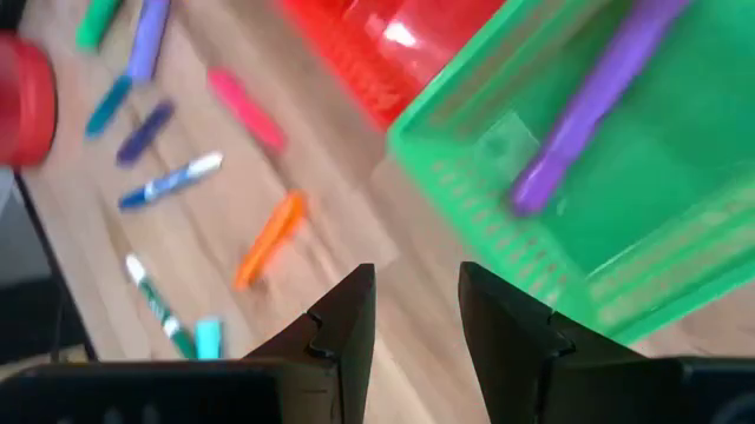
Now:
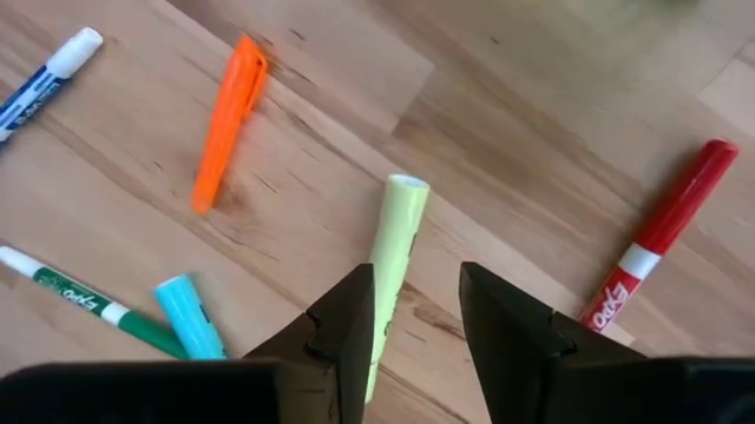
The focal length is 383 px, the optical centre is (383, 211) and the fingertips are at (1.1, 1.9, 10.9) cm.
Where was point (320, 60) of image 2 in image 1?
[333, 222]
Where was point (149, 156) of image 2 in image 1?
[225, 238]
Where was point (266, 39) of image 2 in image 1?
[307, 196]
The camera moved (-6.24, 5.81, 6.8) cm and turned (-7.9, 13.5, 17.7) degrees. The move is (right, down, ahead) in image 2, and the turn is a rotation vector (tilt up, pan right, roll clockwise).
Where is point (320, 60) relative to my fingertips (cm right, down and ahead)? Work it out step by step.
Match in image 1: (333, 222)
Lens distortion: small
With the camera's turn undone = (333, 222) rotated by (7.9, -13.5, -17.7) degrees = (235, 199)
Shift in y = 199 - 60 = 139 px
Pixels from centre = 199 - 211 = -12 px
Depth = (focal length * move down - pixels from centre * move ahead) / shift = (383 * 5.81 - (-12) * 6.8) / 139 = (2225.23 - (-81.6)) / 139 = 2306.83 / 139 = 16.6 cm
Right of the camera = (x - centre x) * depth / focal length = (320 - 383) * 16.6 / 383 = -2.7 cm
Down from the camera = (y - centre y) * depth / focal length = (60 - 211) * 16.6 / 383 = -6.5 cm
From the fingertips = (right, down, depth) - fingertips = (-2.7, -6.5, 16.6) - (1.1, 1.9, 10.9) = (-3.8, -8.4, 5.7) cm
Would the fingertips close on that exact spot? no
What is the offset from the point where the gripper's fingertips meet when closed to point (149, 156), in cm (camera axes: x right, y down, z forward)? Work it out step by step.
Match in image 1: (225, 238)
Lens distortion: small
With the camera's turn undone = (225, 238) rotated by (7.9, -13.5, -17.7) degrees = (120, 254)
Shift in y = 254 - 156 = 98 px
Pixels from centre = 254 - 211 = 43 px
Depth = (focal length * move down - pixels from centre * move ahead) / shift = (383 * 5.81 - 43 * 6.8) / 98 = (2225.23 - 292.4) / 98 = 1932.83 / 98 = 19.7 cm
Right of the camera: about -12.2 cm
Down from the camera: about -2.9 cm
From the fingertips = (right, down, depth) - fingertips = (-12.2, -2.9, 19.7) - (1.1, 1.9, 10.9) = (-13.3, -4.8, 8.8) cm
Would the fingertips close on that exact spot? no
